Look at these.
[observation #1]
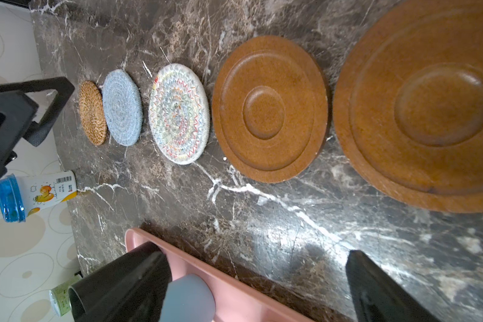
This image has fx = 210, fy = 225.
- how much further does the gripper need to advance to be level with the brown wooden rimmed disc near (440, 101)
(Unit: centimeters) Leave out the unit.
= 4.4
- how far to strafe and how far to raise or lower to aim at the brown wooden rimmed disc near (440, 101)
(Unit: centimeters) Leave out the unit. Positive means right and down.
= +9.8, -5.9
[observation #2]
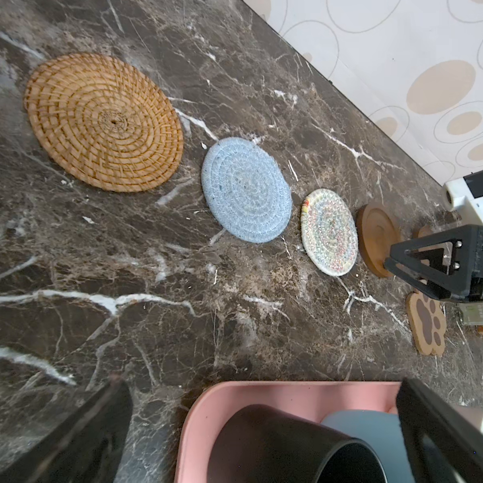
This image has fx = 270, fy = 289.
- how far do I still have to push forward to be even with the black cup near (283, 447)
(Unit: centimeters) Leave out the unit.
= 3.4
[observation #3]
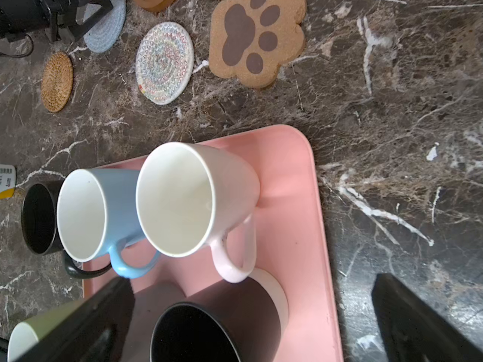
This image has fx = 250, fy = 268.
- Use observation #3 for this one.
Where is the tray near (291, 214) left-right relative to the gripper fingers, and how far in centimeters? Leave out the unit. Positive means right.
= +4.1
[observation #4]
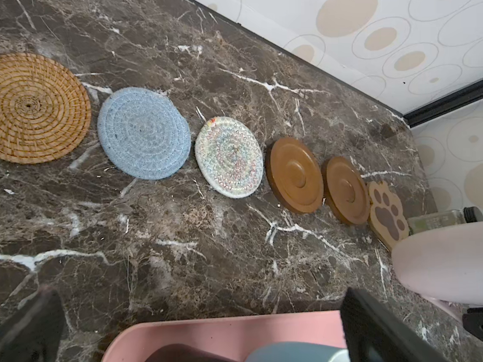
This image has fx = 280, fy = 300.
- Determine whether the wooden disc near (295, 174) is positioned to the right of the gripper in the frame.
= Yes.
